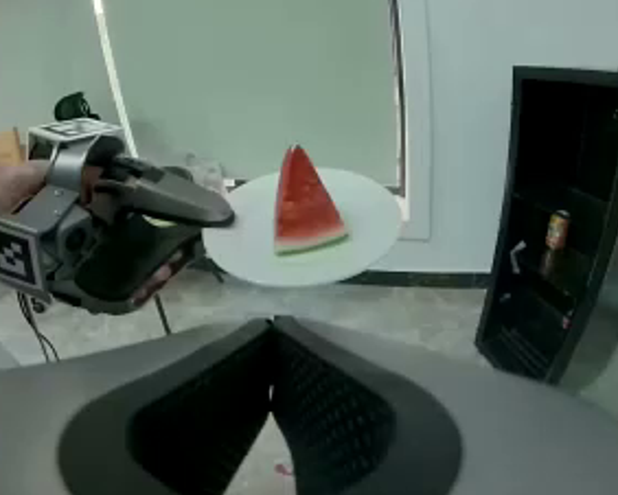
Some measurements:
> Point 242,25 to the plate at 353,242, how far? Report lengths in centimetres. Tell me briefly. If it isn't there, say NOT_FOUND.
Measured in 3D, the distance from point 242,25 to the plate at 353,242 is 159.6 centimetres.
